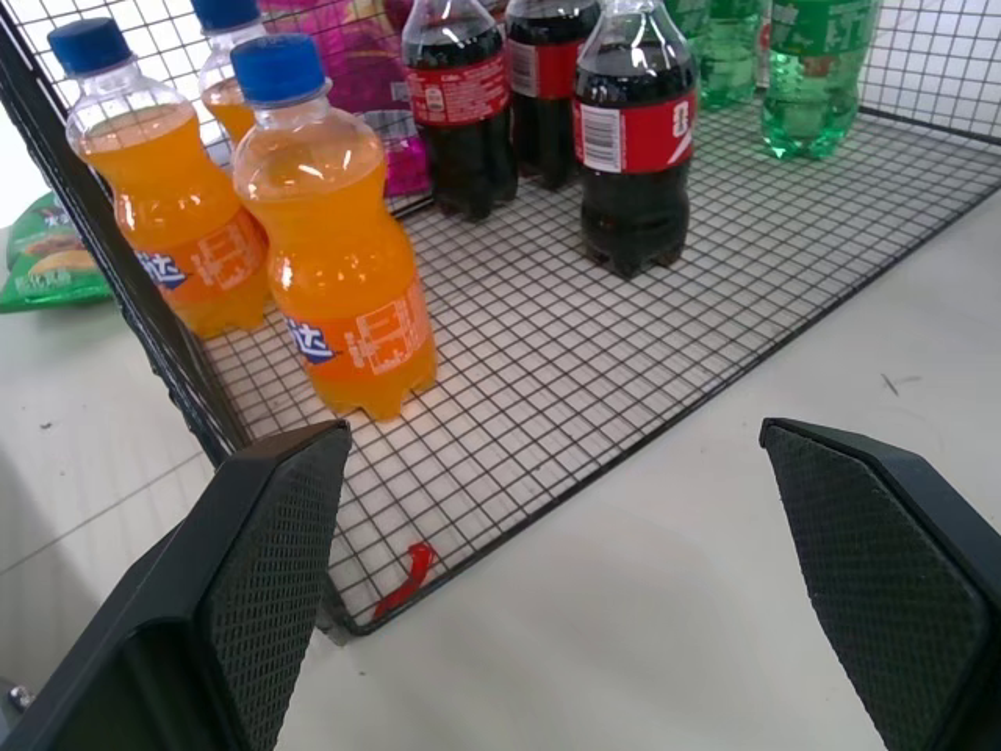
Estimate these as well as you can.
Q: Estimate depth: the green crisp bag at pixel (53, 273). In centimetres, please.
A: Around 39 centimetres.
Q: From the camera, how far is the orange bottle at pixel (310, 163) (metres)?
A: Around 0.22 metres.
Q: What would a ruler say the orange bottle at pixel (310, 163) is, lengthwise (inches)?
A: I'd guess 6 inches.
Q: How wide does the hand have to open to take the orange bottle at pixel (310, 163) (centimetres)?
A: Around 5 centimetres across.
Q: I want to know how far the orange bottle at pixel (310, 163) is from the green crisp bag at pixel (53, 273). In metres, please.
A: About 0.27 metres.
